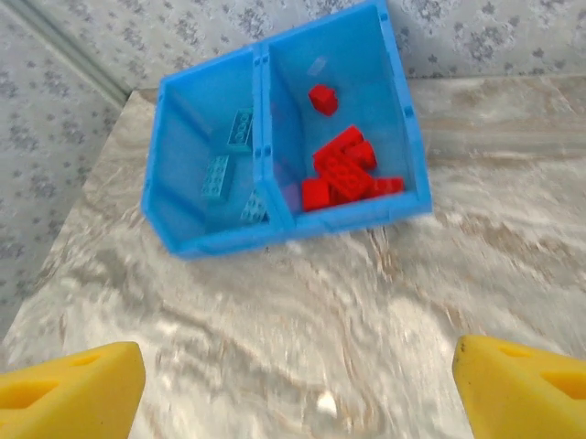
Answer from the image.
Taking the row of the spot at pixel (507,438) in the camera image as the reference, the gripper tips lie above it.
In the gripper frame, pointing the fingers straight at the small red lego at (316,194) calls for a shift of 3 cm to the right and 8 cm down.
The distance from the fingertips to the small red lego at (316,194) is 33 cm.
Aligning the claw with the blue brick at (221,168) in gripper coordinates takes 10 cm to the left and 8 cm down.
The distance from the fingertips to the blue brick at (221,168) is 43 cm.
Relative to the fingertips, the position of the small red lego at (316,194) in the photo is higher.
